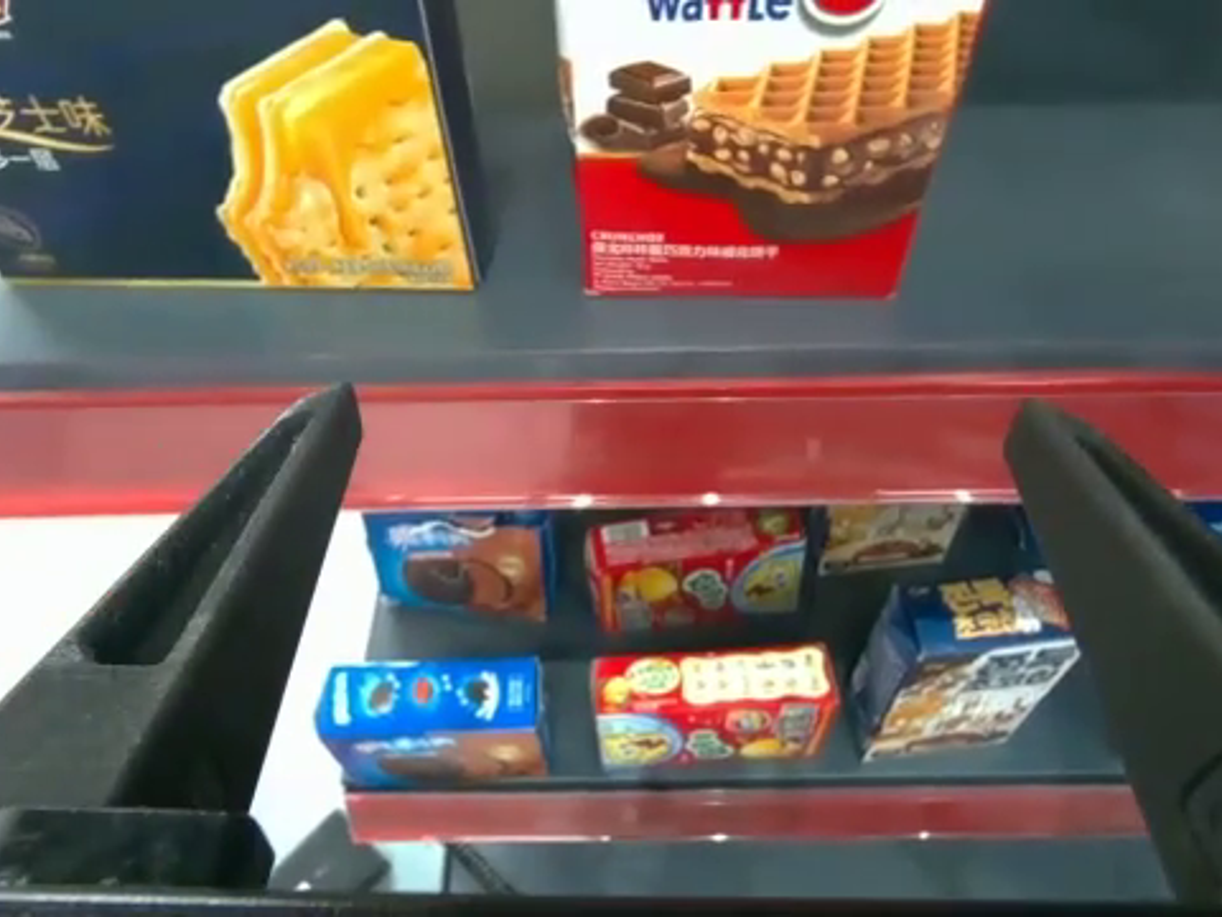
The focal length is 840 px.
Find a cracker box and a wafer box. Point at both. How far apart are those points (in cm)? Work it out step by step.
Cracker box: pixel (154, 141), depth ≈ 23.3 cm
Wafer box: pixel (754, 105), depth ≈ 21.6 cm
Offset in the image plane ≈ 16.6 cm
Depth offset = 23.3 - 21.6 = 1.7 cm
Total distance = √(offset in the image plane² + depth offset²) = √(16.6² + 1.7²) = 16.7 cm
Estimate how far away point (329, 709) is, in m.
0.516
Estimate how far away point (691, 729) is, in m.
0.530
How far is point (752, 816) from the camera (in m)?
0.562
